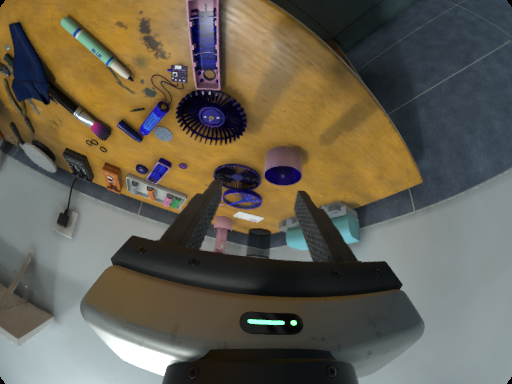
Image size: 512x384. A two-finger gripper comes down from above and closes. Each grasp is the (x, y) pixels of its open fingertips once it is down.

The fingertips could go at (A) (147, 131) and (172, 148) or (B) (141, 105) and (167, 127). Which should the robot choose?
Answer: B

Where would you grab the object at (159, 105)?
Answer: [[143, 108], [166, 123]]

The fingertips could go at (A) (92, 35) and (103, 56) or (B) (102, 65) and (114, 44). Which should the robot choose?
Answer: B

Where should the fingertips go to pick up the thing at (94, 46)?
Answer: [[86, 54], [104, 30]]

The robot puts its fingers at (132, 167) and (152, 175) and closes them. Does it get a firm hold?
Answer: No

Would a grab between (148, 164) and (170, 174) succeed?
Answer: Yes

